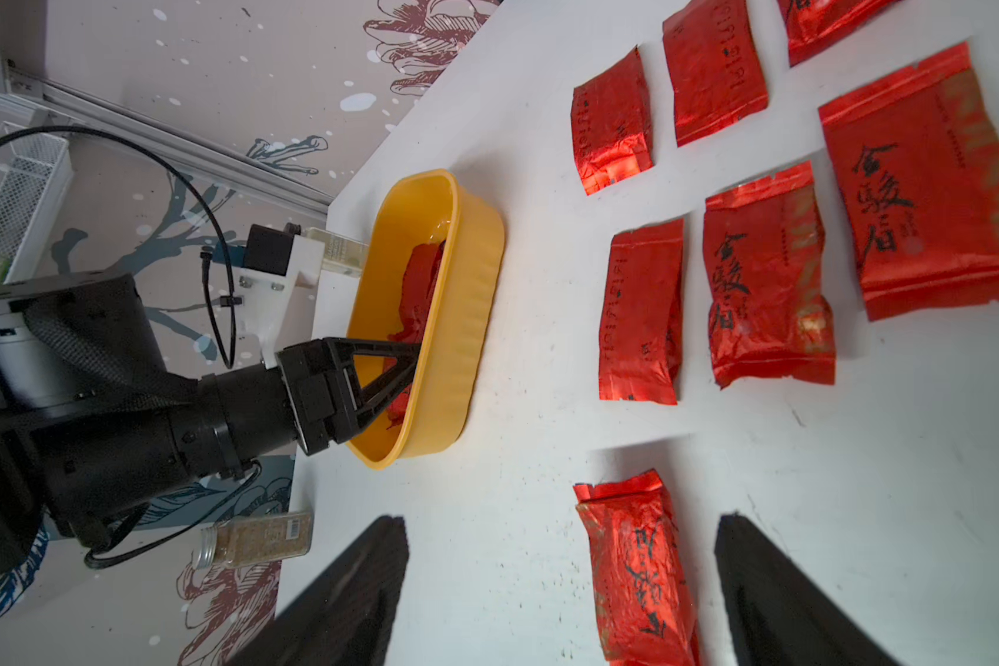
* **gripper advance to level with the yellow plastic storage box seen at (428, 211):** 37.0 cm
* **axial distance tip to the red foil tea bag seen at (945, 233):** 9.1 cm
* **Image-frame vertical shift to point the gripper at the red foil tea bag seen at (945, 233):** up
* **the red foil tea bag seen at (945, 233) left or right of hand:** right
